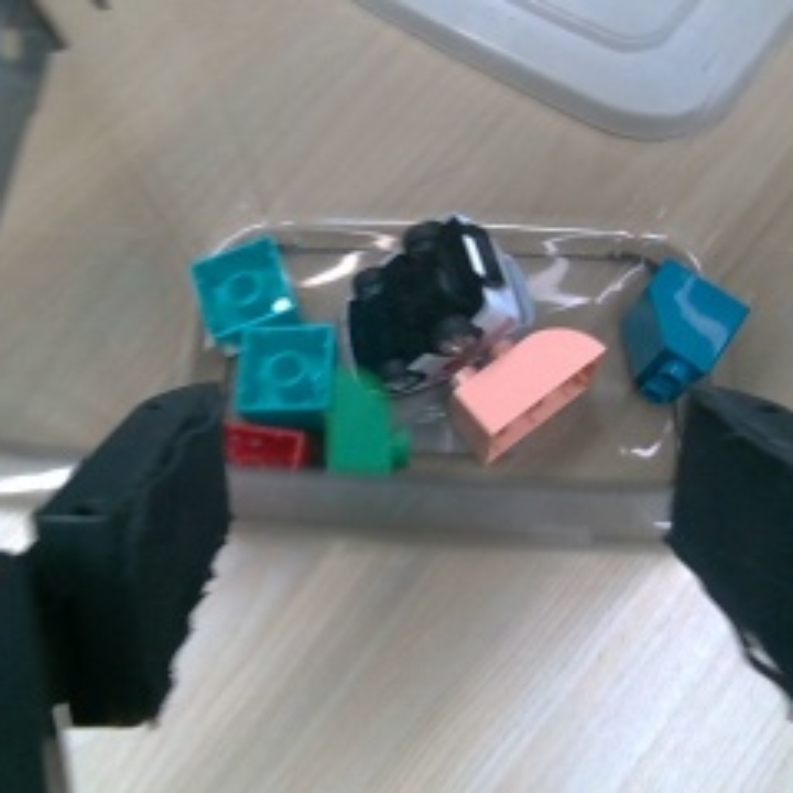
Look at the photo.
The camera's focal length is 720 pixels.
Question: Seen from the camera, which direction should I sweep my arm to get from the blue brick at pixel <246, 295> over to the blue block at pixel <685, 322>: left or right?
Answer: right

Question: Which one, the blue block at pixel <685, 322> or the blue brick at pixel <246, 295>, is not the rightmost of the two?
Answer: the blue brick

